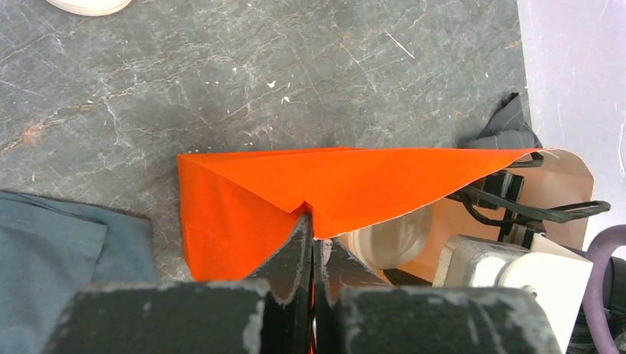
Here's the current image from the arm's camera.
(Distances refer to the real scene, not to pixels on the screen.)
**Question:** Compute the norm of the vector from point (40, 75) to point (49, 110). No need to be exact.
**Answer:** About 30 mm

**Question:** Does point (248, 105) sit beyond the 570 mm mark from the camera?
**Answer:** No

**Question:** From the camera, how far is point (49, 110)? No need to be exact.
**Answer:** About 287 mm

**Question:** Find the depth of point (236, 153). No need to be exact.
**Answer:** About 353 mm

